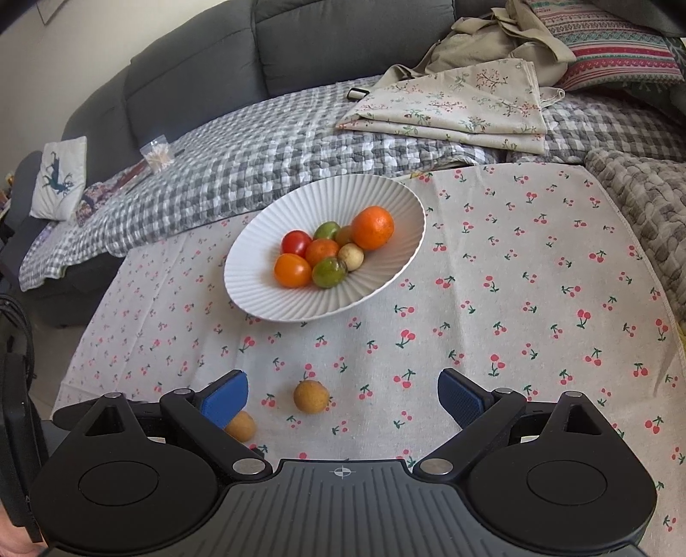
Were the photo reflected across its horizontal midline, where would the folded floral cloth @ [454, 107] end up, left or right? right
Would the folded floral cloth @ [454, 107] get closer to the centre if the camera's view shifted right? yes
